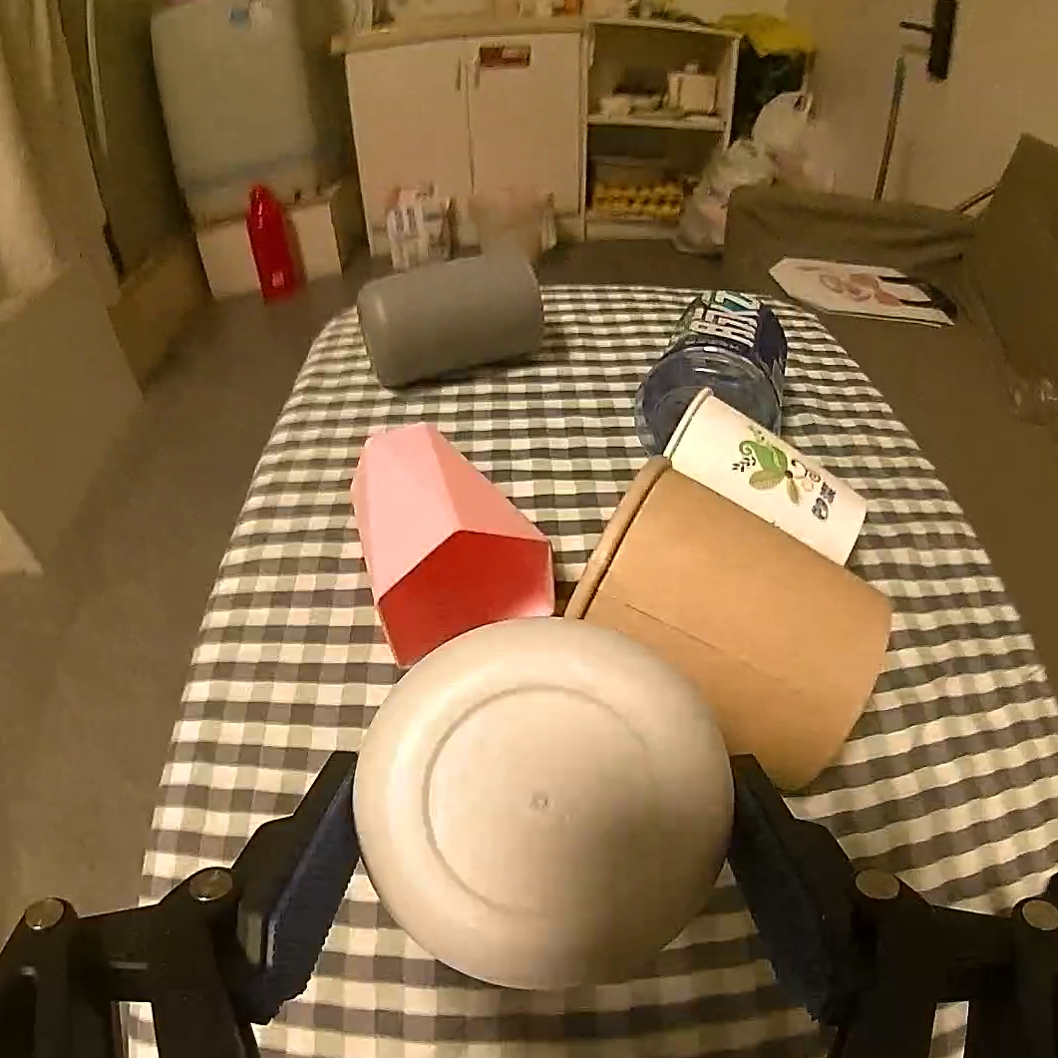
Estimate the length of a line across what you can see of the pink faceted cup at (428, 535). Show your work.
True span ≈ 5.4 cm
Edges: (363, 560), (511, 504)
Apparent span = √((511 - 363)² + (560 - 504)²) = 158 px
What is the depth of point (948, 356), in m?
0.785
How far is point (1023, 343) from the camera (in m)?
0.754
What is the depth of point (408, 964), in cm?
16.5
